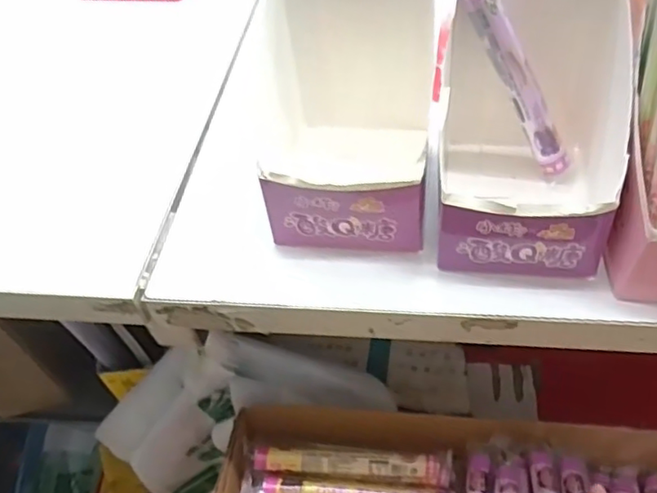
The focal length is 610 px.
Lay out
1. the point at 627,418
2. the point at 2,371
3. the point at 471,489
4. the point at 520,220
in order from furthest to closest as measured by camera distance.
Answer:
the point at 2,371 → the point at 627,418 → the point at 471,489 → the point at 520,220

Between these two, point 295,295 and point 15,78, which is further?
point 15,78

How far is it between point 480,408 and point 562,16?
1.363 ft

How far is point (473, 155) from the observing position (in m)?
0.371

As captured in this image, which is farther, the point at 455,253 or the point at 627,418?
the point at 627,418

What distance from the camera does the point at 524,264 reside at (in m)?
0.300

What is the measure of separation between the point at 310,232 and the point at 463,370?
375 millimetres

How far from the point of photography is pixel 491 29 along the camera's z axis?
299 millimetres

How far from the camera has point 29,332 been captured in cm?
64.5

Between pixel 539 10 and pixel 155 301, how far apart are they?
0.243 metres

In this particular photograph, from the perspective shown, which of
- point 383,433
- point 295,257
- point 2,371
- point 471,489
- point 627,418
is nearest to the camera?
point 295,257

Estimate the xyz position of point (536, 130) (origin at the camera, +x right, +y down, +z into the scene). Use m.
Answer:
(0.114, -0.063, 0.329)

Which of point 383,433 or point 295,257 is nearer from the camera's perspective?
point 295,257

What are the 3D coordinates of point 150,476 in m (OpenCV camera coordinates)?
(-0.164, 0.215, 0.571)

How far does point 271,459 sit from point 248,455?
0.020 m

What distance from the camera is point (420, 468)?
1.498ft

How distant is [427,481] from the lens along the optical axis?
469 millimetres

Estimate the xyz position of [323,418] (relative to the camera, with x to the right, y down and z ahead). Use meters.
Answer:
(-0.003, 0.143, 0.497)

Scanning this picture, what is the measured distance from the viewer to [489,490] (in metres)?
0.443

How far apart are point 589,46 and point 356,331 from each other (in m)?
0.194

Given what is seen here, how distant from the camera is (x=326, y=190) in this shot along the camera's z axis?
0.979 ft

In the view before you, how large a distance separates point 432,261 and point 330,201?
0.211 feet

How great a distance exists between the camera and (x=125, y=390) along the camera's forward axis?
0.596 metres
